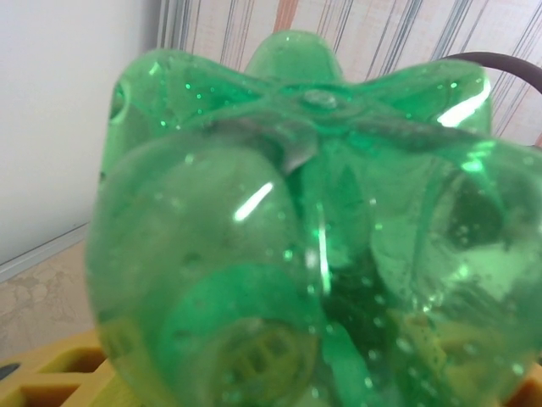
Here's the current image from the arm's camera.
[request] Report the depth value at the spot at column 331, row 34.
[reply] 24.7in
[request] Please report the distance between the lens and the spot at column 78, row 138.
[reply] 28.0in
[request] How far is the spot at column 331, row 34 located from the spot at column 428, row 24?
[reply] 6.7in
